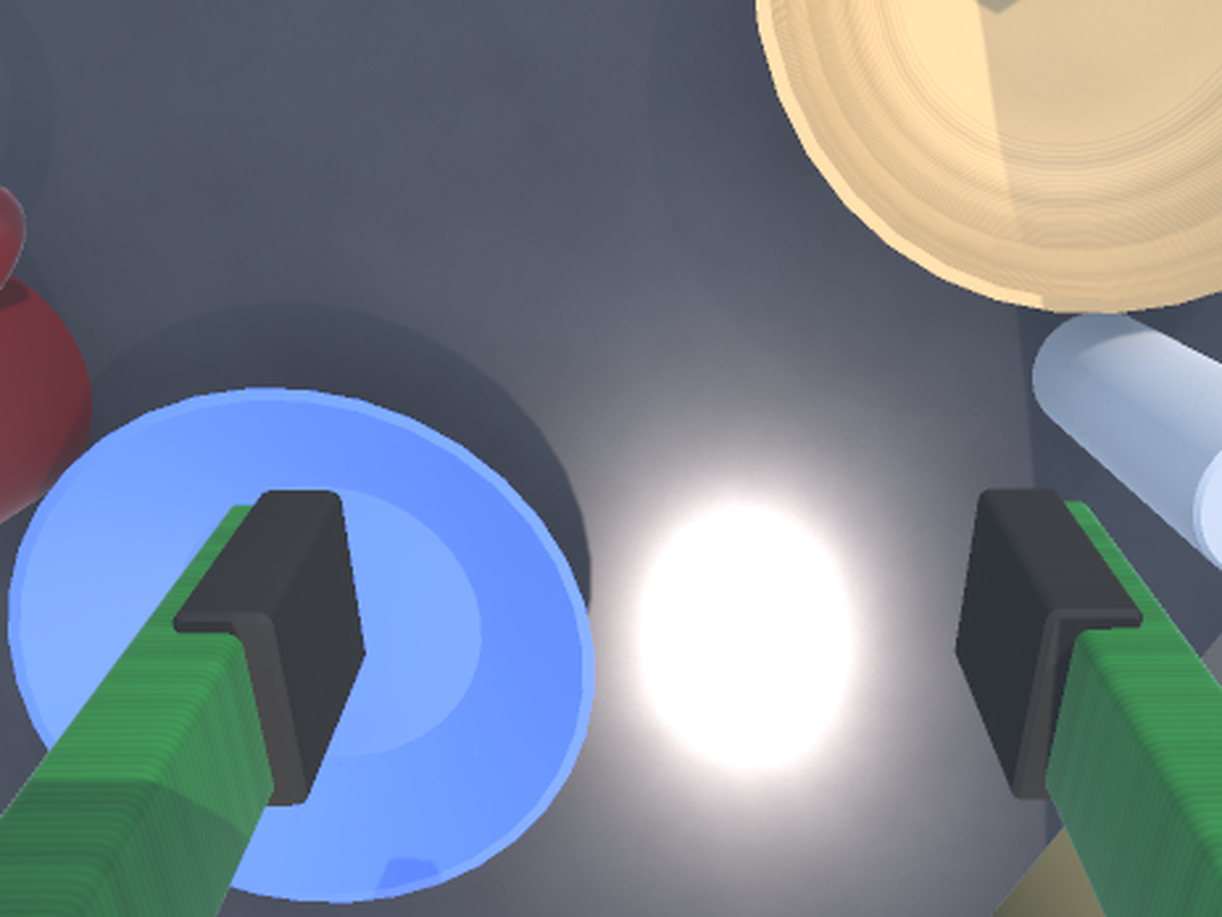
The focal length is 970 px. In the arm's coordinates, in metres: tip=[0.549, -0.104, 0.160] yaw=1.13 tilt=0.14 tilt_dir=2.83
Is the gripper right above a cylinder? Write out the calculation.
Cylinder: pixel (1210, 449)
Where the gripper would land: (673, 265)
Gap right in the picture ≈ 0.097 m
Gap up in the picture ≈ -0.018 m
Picture right, in the arm's axes = (cos(yaw), sin(yaw)) = (cos(1.13), sin(1.13)) = (0.427, 0.904)
Picture up, in the arm's axes = (-sin(yaw), cos(yaw)) = (-0.904, 0.427)
Move = gap right × picture right + gap up × picture up = 0.097 × (0.427, 0.904) + (-0.018) × (-0.904, 0.427) = (0.058, 0.080) m
Target = tip + move = (0.549, -0.104) + (0.058, 0.080) = (0.607, -0.024) m
Distance to move = √(0.058² + 0.080²) = 0.099 m
Lined up (within 0.02 m)? 0.099 ≥ 0.02, so no
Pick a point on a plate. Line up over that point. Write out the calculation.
Plate: pixel (433, 604)
Where the gripper would land: (673, 265)
Gap right in the picture ≈ -0.066 m
Gap up in the picture ≈ -0.094 m
Picture right, in the arm's axes = (cos(yaw), sin(yaw)) = (cos(1.13), sin(1.13)) = (0.427, 0.904)
Picture up, in the arm's axes = (-sin(yaw), cos(yaw)) = (-0.904, 0.427)
Move = gap right × picture right + gap up × picture up = -0.066 × (0.427, 0.904) + (-0.094) × (-0.904, 0.427) = (0.057, -0.100) m
Target = tip + move = (0.549, -0.104) + (0.057, -0.100) = (0.606, -0.204) m
Distance to move = √(0.057² + (-0.100)²) = 0.115 m
Lined up to begin with (within 0.02 m)? 0.115 ≥ 0.02, so no
